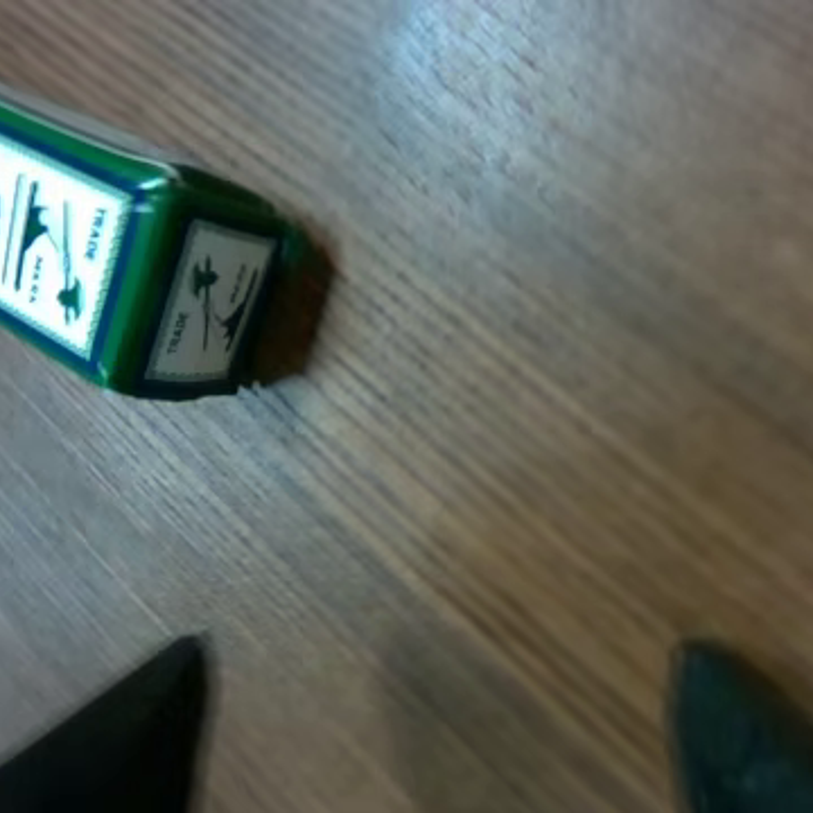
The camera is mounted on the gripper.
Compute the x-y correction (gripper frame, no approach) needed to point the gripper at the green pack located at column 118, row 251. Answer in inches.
left by 1.7in, then up by 1.9in

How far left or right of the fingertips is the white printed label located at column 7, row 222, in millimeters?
left by 62mm

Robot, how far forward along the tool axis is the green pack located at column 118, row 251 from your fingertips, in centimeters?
2.5cm

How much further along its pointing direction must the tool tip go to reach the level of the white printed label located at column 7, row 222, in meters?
0.034m

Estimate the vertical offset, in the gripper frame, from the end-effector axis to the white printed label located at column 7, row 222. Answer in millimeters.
up by 52mm

